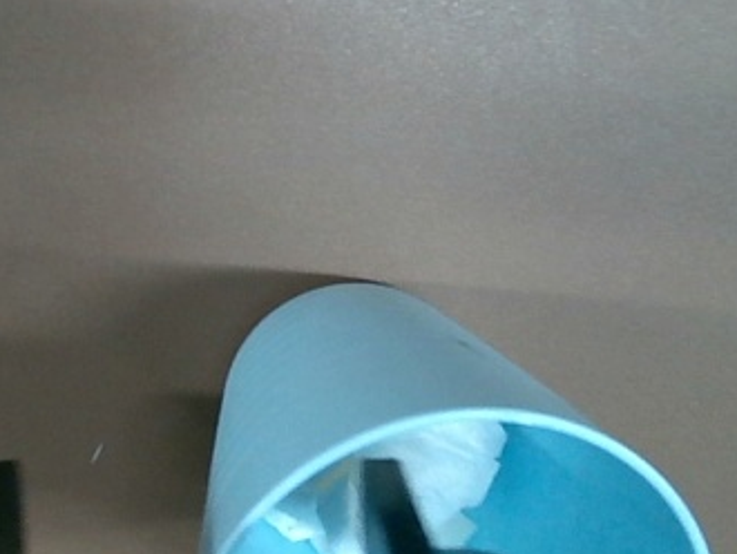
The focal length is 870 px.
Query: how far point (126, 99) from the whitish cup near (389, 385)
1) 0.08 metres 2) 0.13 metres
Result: 1
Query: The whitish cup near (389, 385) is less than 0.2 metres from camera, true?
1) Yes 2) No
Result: 1
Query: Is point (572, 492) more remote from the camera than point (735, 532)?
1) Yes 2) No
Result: 2
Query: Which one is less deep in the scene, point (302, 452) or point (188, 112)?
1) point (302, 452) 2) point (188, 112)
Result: 1
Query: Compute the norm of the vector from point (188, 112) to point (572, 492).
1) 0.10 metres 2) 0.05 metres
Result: 1
